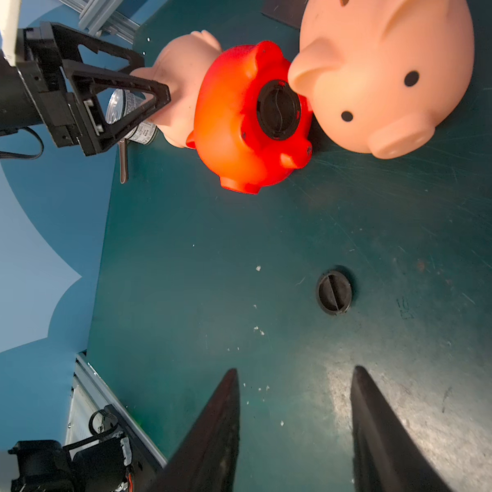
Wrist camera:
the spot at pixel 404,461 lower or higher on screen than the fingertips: lower
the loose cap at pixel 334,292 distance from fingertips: 15.2 centimetres
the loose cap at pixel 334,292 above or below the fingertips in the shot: above
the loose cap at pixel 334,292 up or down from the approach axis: down
